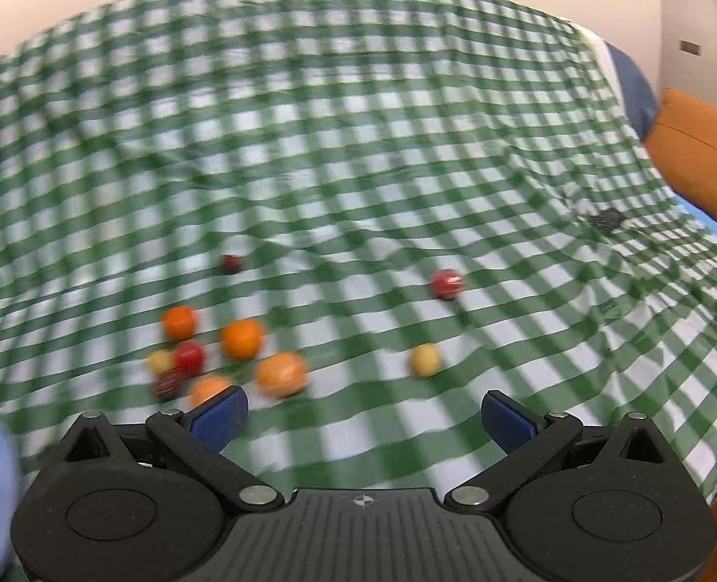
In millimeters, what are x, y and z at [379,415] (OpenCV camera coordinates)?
(15, 90, 249)

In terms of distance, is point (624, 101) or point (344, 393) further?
point (624, 101)

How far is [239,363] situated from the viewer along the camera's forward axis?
29.5 centimetres

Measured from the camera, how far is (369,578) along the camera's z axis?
3.6 centimetres

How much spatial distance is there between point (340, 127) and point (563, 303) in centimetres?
41.3

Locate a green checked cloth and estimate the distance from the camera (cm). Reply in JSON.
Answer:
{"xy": [368, 153], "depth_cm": 53.3}

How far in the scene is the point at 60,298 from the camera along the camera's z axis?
37.1 cm

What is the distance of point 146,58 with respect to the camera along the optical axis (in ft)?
1.31

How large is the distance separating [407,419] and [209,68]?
1.812 feet

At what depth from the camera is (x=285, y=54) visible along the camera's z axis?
1.568ft

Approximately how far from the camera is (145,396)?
10.27 inches

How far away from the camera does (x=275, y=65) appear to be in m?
0.48

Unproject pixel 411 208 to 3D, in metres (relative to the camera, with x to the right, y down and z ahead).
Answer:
(0.076, -0.120, 0.503)

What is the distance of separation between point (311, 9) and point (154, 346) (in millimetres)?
565

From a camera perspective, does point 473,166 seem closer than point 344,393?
No

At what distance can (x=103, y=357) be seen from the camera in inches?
11.60

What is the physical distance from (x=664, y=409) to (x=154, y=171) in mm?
683

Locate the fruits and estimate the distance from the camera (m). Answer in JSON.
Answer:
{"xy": [243, 341], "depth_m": 0.293}

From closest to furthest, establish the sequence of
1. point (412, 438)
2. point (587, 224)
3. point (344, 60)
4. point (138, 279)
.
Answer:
point (412, 438) → point (138, 279) → point (587, 224) → point (344, 60)
